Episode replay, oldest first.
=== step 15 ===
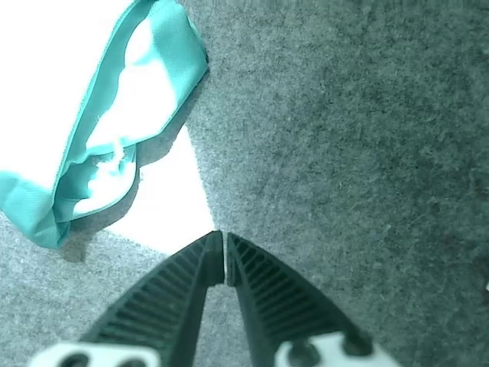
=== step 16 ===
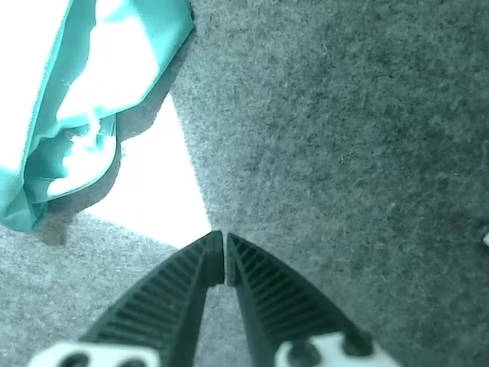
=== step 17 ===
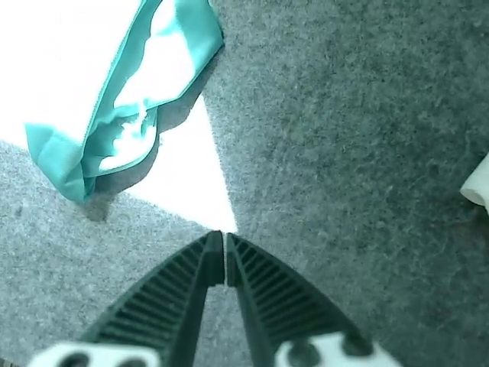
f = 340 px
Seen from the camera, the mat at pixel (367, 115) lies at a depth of 10.1 inches.
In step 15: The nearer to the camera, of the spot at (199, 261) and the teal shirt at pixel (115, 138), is the spot at (199, 261).
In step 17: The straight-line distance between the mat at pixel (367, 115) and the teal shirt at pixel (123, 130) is 7.1 inches.
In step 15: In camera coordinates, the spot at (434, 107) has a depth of 9.2 inches.
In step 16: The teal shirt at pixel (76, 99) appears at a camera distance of 7.3 inches.
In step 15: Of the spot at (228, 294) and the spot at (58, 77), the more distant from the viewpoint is the spot at (228, 294).
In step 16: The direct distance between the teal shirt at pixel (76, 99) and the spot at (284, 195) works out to 5.3 inches.
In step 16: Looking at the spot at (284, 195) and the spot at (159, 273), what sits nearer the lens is the spot at (159, 273).
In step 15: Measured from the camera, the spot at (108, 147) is 8.6 inches away.
